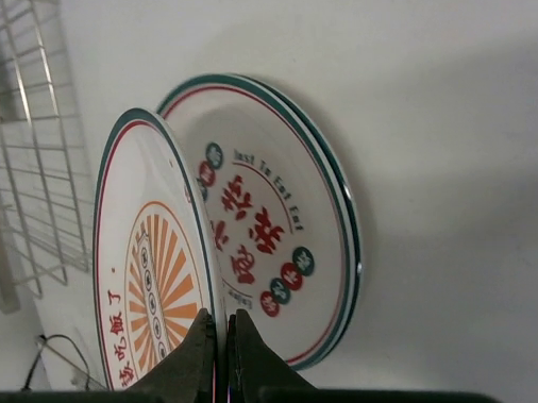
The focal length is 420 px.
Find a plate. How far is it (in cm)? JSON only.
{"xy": [285, 231], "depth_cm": 21.8}
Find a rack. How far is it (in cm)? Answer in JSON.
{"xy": [9, 215], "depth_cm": 74.5}
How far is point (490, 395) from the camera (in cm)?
17.6
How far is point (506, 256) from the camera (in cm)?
15.6
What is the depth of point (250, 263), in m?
0.249
